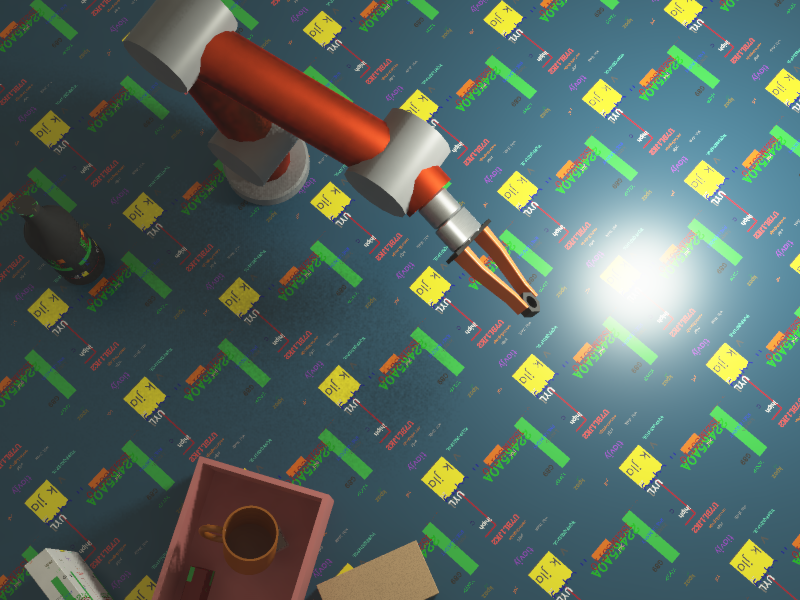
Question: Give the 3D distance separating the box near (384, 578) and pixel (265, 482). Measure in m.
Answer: 0.23m

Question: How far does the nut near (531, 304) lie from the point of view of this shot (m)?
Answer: 1.78m

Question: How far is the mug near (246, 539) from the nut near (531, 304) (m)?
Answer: 0.55m

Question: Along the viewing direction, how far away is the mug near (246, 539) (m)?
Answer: 1.83m

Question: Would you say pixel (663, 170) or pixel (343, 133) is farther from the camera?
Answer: pixel (663, 170)

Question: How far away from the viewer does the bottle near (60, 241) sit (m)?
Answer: 1.78m

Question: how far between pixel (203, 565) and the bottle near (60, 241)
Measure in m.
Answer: 0.54m

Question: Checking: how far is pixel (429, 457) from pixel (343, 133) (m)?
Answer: 0.54m

